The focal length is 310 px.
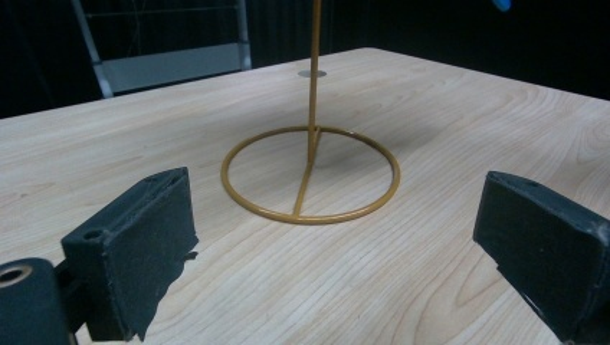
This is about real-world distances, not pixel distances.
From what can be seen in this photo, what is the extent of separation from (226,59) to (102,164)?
67.45 inches

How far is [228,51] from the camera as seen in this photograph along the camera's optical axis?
5.998 ft

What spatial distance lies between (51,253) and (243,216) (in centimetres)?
12.4

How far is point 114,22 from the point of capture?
1569 mm

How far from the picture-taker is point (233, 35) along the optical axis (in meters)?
2.020

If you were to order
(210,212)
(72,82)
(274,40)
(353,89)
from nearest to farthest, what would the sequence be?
(210,212) < (353,89) < (72,82) < (274,40)

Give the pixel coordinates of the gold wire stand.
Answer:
(310, 173)

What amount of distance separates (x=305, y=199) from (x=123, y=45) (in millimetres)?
1824

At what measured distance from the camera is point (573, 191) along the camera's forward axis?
0.853ft

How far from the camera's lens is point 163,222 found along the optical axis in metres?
0.076

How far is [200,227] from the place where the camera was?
22.1 cm

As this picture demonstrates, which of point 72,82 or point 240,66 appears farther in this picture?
point 240,66

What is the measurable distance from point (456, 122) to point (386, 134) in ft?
0.319

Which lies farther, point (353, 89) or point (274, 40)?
point (274, 40)

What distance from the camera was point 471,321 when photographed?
16.3cm

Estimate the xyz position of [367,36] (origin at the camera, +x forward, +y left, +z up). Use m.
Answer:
(1.499, -0.300, 0.657)

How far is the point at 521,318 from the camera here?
0.164 metres

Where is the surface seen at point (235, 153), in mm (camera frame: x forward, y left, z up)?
(307, 69, 19)
